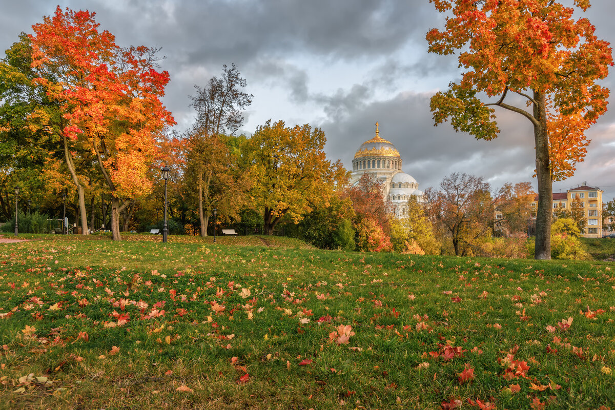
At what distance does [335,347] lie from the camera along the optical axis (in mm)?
3416

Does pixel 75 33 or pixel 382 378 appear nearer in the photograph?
pixel 382 378

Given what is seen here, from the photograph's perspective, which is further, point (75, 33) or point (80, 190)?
point (80, 190)

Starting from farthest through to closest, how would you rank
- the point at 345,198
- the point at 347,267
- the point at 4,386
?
the point at 345,198 > the point at 347,267 > the point at 4,386

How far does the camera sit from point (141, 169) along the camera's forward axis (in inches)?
711

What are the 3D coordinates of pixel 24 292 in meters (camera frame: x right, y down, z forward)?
(-4.69, 1.45, 5.15)

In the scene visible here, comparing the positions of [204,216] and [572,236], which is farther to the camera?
[572,236]

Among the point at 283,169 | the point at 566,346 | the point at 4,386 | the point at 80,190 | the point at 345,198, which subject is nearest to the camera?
the point at 4,386

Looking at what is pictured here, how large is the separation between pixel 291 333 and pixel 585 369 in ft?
9.55

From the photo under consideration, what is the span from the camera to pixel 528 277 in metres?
7.74

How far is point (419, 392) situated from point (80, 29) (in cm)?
2266

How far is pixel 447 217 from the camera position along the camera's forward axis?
1247 inches

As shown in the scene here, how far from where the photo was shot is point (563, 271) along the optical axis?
321 inches

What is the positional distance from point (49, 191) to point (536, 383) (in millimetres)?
34556

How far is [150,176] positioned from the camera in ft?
81.1

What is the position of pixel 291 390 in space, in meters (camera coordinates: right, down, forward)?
(-0.14, 1.61, 2.70)

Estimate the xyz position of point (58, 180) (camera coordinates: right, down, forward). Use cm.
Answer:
(-2055, -201, 2566)

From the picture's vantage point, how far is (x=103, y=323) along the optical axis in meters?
3.90

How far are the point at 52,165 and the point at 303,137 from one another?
62.8ft

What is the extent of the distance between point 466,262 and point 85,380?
32.3 ft

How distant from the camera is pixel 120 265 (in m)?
8.27

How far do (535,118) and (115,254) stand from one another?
55.2 ft

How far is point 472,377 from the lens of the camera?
2787mm
